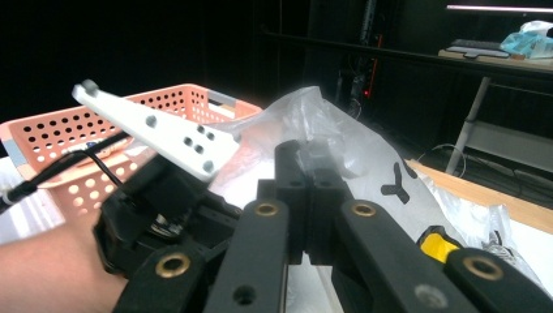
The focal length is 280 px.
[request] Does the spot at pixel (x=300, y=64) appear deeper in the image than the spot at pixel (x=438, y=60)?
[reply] Yes
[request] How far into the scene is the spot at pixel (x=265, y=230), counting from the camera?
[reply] 0.06 m
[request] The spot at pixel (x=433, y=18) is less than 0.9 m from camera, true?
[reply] No
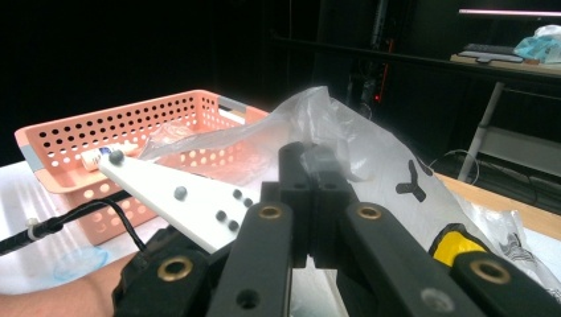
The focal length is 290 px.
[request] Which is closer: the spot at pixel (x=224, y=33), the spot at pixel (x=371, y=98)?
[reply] The spot at pixel (x=224, y=33)
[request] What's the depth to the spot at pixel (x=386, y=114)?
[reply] 1.92 m
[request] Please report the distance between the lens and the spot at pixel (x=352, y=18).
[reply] 1.66 m
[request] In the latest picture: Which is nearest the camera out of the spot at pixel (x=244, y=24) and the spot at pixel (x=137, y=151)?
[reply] The spot at pixel (x=137, y=151)
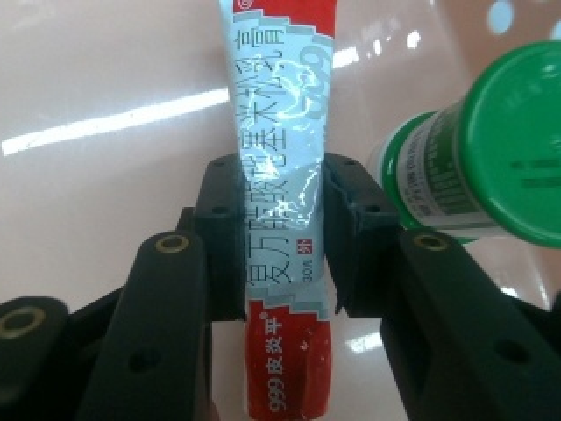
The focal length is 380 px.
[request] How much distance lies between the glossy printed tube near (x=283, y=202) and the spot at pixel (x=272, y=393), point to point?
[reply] 0.04 m
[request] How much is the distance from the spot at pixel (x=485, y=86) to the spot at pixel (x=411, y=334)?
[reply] 0.05 m
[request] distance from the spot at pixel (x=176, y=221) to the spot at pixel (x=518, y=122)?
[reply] 0.09 m
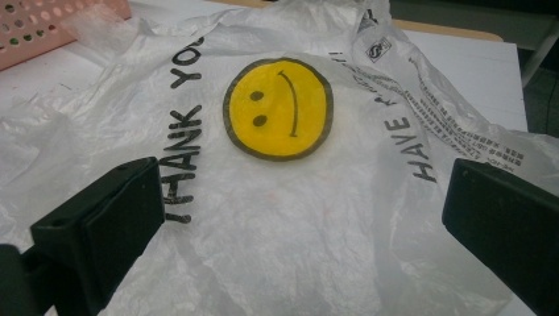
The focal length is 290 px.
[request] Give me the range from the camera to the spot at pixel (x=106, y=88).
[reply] 0.28 m
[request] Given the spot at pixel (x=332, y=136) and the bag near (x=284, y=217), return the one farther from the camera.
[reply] The spot at pixel (x=332, y=136)
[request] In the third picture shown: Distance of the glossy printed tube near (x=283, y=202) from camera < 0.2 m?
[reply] Yes
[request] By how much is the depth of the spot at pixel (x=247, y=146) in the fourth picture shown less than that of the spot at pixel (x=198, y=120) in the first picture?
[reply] 0.34 m
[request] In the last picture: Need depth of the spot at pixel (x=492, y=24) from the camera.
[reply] 1.31 m
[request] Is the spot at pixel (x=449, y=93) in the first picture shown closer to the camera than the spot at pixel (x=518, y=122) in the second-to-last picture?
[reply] No
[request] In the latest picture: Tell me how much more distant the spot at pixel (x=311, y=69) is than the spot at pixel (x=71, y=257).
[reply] 0.20 m
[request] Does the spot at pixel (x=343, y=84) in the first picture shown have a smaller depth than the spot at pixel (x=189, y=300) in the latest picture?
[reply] No
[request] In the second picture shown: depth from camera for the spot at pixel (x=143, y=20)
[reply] 1.03 m
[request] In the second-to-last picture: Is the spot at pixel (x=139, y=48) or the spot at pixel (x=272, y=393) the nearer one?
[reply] The spot at pixel (x=272, y=393)
